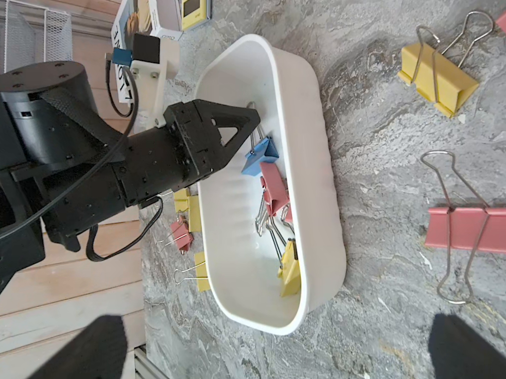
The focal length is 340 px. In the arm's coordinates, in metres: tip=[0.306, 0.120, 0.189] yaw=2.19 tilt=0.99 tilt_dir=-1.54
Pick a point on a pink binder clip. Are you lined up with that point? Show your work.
Pink binder clip: pixel (475, 229)
Spot straight below the gripper: (499, 239)
Offset right in the picture: about -0.014 m
Offset up in the picture: about 0.003 m
Picture right, in the arm's axes = (cos(yaw), sin(yaw)) = (cos(2.19), sin(2.19)) = (-0.580, 0.814)
Picture up, in the arm's axes = (-sin(yaw), cos(yaw)) = (-0.814, -0.580)
Move = offset right * picture right + offset up * picture up = -0.014 * (-0.580, 0.814) + 0.003 * (-0.814, -0.580) = (0.006, -0.013) m
Goal = tip + move = (0.306, 0.120) + (0.006, -0.013) = (0.312, 0.107) m
Length of the move = sqrt(0.006^2 + (-0.013)^2) = 0.014 m
Lined up (within 0.02 m)? 0.014 < 0.02, so yes
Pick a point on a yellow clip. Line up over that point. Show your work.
Yellow clip: pixel (287, 275)
Spot straight below the gripper: (499, 239)
Offset right in the picture: about -0.182 m
Offset up in the picture: about -0.068 m
Picture right, in the arm's axes = (cos(yaw), sin(yaw)) = (cos(2.19), sin(2.19)) = (-0.580, 0.814)
Picture up, in the arm's axes = (-sin(yaw), cos(yaw)) = (-0.814, -0.580)
Move = offset right * picture right + offset up * picture up = -0.182 * (-0.580, 0.814) + (-0.068) * (-0.814, -0.580) = (0.161, -0.109) m
Goal = tip + move = (0.306, 0.120) + (0.161, -0.109) = (0.467, 0.011) m
Length of the move = sqrt(0.161^2 + (-0.109)^2) = 0.194 m
Lined up to begin with (within 0.02 m)? 0.194 >= 0.02, so no
